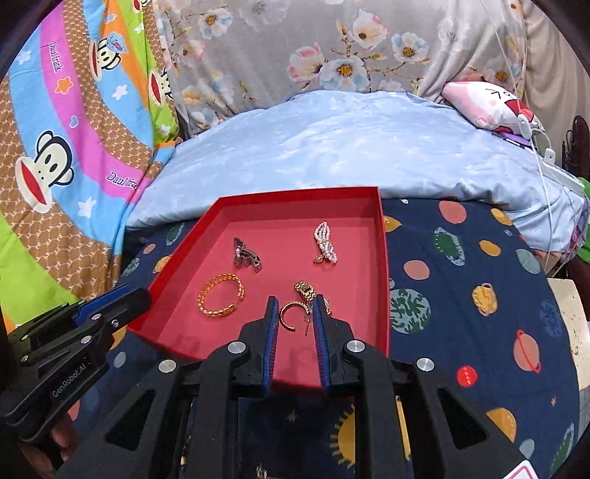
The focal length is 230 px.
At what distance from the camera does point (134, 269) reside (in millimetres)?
339

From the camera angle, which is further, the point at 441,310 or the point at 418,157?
the point at 418,157

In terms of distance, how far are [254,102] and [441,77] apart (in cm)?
89.0

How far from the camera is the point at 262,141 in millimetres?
578

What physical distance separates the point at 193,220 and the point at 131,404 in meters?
0.403

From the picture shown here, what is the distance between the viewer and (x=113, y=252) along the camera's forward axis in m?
0.372

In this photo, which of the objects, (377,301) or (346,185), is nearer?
(377,301)

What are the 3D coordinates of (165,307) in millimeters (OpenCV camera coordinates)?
(-157, 71, 235)

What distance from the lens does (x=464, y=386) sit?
12.4cm

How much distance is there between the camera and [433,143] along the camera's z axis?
41.9 cm

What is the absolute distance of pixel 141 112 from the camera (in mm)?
562

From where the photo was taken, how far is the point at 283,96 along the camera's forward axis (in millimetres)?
904

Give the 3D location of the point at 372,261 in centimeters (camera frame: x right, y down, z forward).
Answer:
(8.6, 1.5, 24.7)

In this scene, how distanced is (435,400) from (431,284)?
0.191 m

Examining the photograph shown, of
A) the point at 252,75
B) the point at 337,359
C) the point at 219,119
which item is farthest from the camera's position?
the point at 219,119

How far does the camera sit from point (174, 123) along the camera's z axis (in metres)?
0.790

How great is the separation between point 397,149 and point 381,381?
18.26 inches
